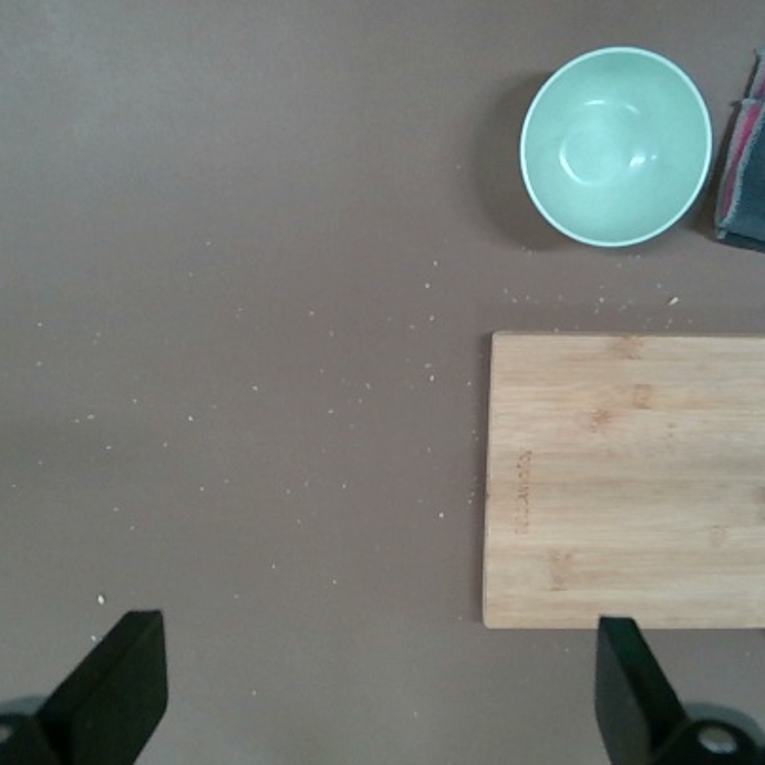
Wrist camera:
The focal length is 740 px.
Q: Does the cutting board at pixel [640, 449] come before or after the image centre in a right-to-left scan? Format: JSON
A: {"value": "before"}
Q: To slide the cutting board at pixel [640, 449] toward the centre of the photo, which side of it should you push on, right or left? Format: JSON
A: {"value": "right"}
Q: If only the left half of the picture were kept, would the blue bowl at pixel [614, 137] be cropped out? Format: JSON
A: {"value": "yes"}
